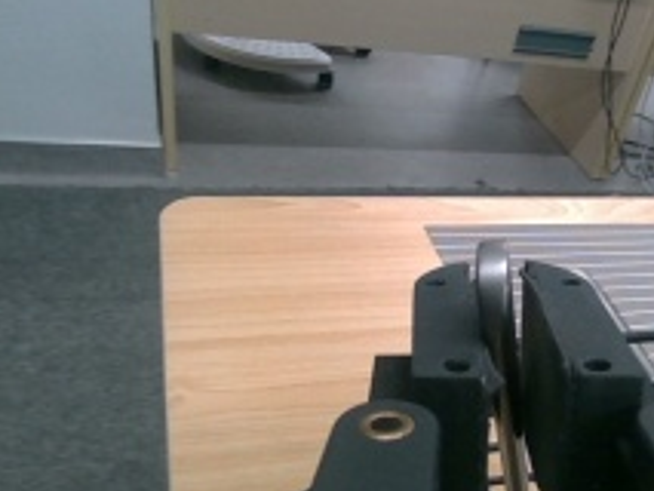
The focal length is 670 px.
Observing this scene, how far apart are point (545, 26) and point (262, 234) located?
52.17 inches

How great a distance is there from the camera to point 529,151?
6.179ft

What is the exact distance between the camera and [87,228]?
1.374m

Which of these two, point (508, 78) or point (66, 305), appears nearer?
point (66, 305)

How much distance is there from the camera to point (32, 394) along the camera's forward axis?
104.0 centimetres

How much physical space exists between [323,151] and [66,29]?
632 millimetres

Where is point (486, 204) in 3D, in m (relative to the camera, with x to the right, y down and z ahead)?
(0.121, -0.031, 0.494)

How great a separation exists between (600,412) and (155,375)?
107.4 cm

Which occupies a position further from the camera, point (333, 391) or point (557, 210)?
point (557, 210)

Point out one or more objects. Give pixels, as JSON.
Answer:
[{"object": "metal utensil handle", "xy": [492, 289]}]

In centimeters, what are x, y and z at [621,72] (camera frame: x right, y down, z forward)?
(75.3, -44.6, 163.2)

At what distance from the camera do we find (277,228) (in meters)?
0.436

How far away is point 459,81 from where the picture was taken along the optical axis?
7.368 feet

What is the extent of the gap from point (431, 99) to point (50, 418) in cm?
147.9

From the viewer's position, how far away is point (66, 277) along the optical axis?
125.1cm

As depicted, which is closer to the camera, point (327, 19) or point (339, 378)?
point (339, 378)

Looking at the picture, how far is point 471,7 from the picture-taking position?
4.843ft

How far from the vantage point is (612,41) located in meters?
1.567
